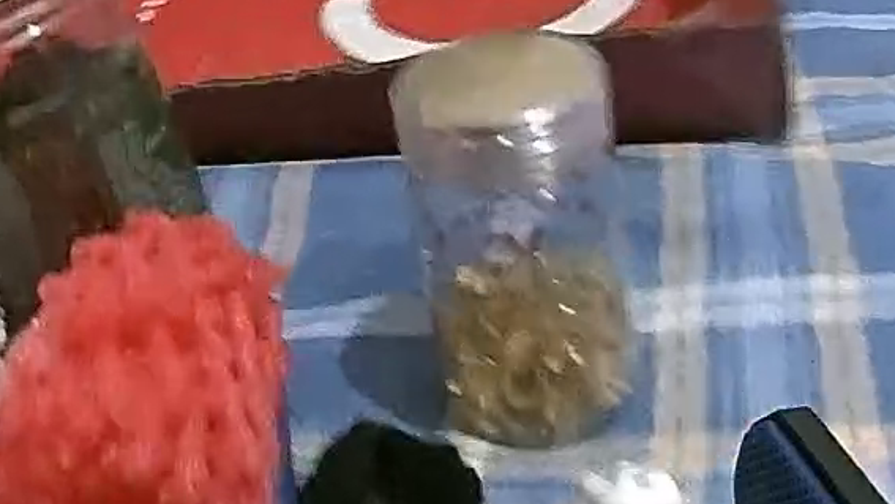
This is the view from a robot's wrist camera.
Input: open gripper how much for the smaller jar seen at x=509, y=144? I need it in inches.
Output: 1.5 in.
